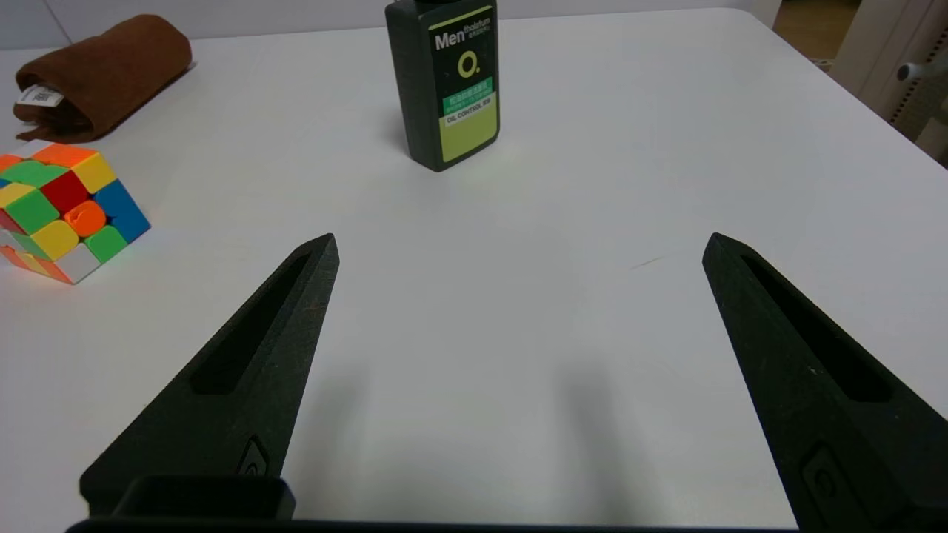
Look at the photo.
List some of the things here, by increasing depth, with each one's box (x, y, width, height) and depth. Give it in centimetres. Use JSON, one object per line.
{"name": "colorful puzzle cube", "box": [0, 141, 150, 143], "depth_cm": 25.8}
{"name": "dark green bottle", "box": [385, 0, 115, 172], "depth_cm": 28.5}
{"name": "rolled brown towel", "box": [13, 15, 179, 128], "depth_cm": 40.2}

